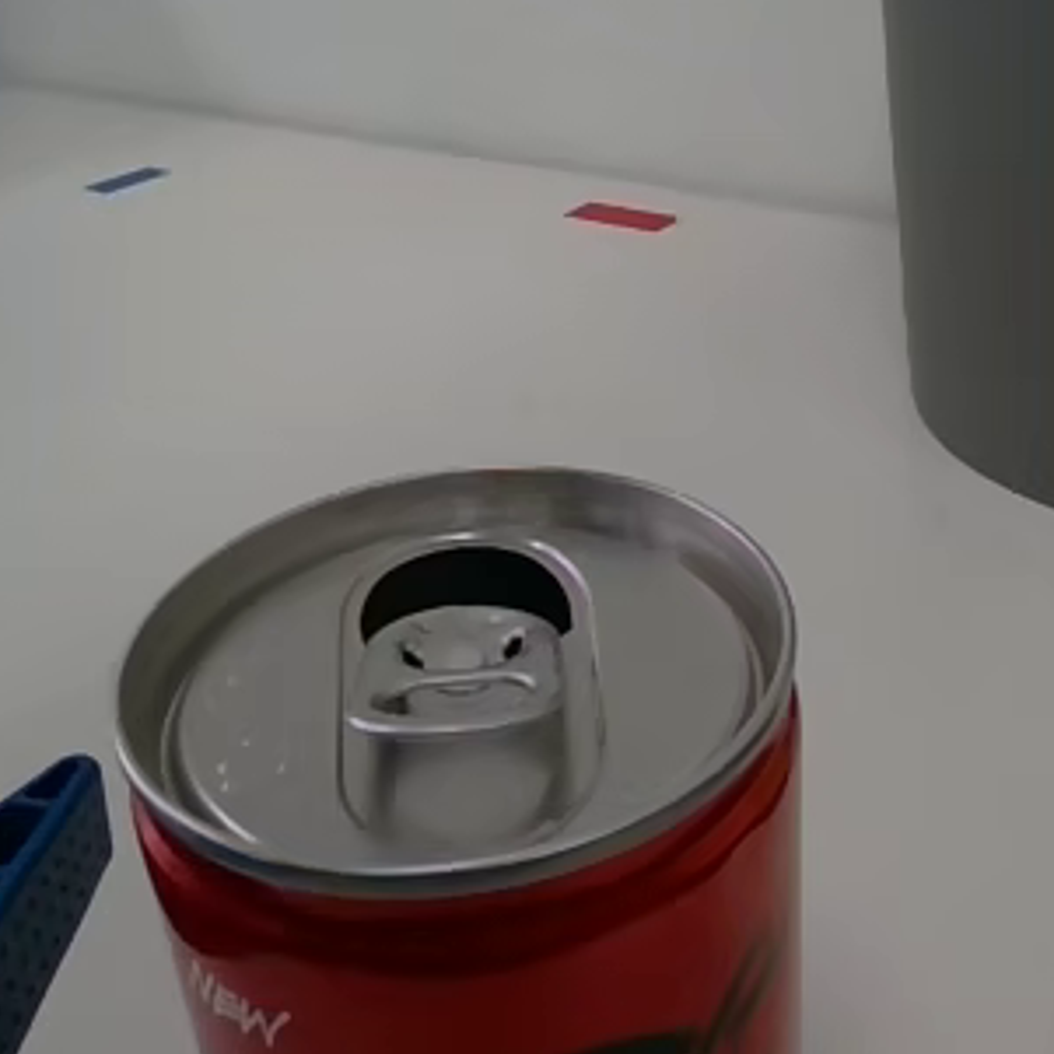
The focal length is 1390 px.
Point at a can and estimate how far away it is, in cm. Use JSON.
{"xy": [481, 978], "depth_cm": 8.7}
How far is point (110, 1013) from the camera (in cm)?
20.0
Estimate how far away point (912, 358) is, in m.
0.36
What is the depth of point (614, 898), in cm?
8.7
